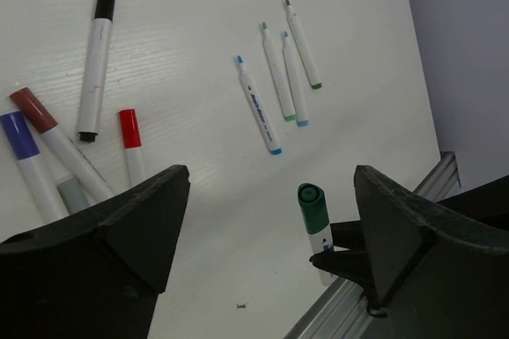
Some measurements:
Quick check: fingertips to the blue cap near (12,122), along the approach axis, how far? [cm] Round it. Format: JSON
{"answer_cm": 6}
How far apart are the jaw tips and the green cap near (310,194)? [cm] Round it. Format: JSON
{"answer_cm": 2}
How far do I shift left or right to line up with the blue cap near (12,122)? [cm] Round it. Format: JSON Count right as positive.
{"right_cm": -17}
